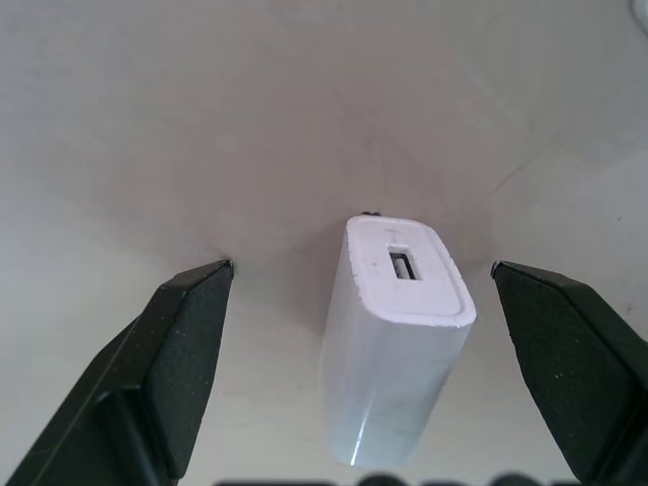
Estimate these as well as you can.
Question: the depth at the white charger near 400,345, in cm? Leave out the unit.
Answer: 7.3

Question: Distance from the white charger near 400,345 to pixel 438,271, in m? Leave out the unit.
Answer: 0.019

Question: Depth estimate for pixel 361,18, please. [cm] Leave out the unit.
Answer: 7.5

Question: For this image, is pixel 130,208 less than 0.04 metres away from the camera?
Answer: No.

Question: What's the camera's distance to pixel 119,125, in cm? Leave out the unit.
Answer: 8.4

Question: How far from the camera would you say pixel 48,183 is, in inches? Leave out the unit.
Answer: 3.6

